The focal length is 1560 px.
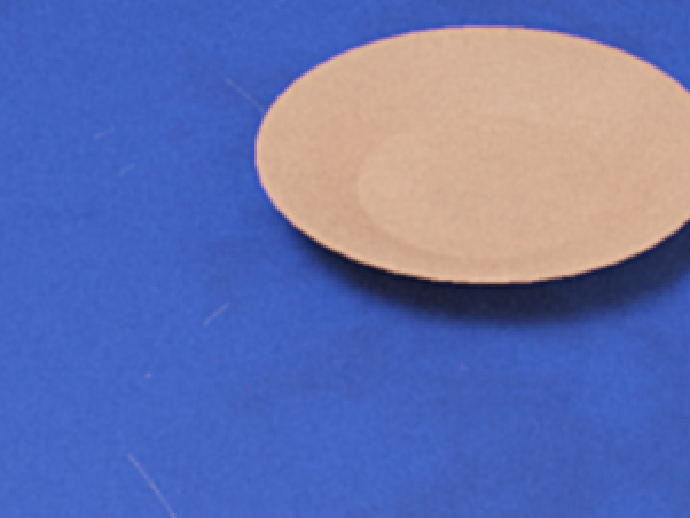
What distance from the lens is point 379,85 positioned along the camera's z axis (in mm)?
580

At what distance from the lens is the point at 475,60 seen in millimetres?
588

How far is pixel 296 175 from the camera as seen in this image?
0.532 metres

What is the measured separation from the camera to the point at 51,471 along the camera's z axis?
1.466ft

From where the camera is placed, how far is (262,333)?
0.491 meters

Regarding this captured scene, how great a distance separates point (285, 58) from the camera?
24.63 inches

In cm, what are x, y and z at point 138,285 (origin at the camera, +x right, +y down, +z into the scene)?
(-6.8, 0.9, 51.3)

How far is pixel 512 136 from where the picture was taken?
567 millimetres

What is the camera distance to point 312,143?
1.811 ft

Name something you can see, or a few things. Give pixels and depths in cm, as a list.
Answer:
- plate (487, 154): 55.8 cm
